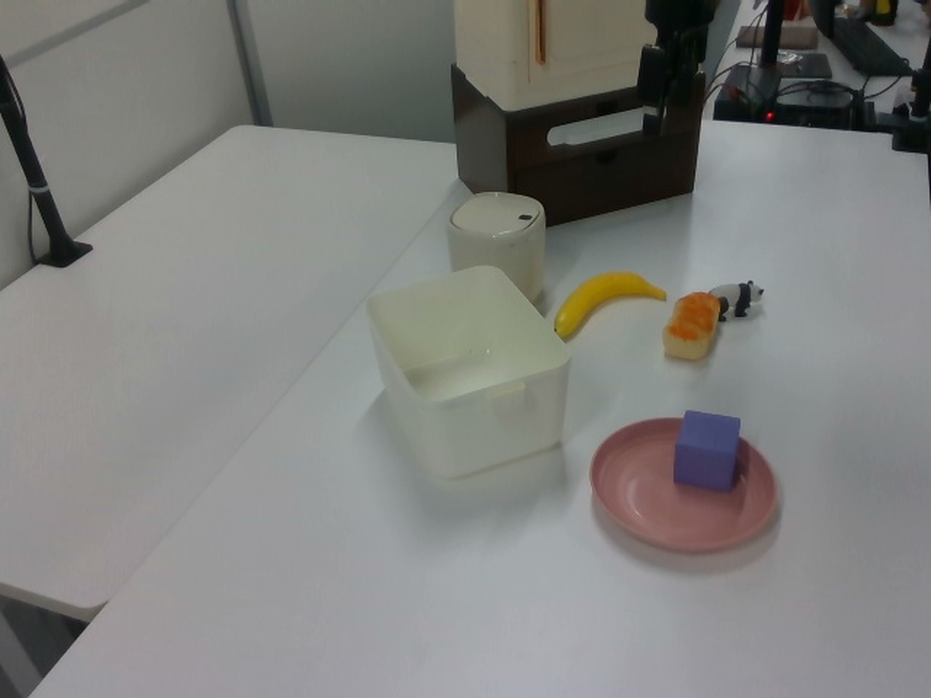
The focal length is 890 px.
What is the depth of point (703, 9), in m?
0.93
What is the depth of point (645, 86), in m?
0.97
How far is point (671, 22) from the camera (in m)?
0.94
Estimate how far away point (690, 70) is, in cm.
104.2
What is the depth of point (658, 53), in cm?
93.4
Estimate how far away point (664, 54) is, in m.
0.93
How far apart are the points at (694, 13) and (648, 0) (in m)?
0.06
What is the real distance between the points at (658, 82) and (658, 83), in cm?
0.2
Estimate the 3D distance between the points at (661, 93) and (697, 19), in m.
0.08
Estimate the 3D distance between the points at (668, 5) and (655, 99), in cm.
9.6
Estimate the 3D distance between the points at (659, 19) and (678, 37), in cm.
2.9
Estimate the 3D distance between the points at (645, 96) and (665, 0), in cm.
9.8
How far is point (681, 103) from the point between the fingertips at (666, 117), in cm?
4.3
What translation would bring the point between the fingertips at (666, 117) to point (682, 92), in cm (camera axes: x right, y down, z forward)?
2.3, -3.4, 1.8
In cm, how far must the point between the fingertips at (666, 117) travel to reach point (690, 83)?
5.1
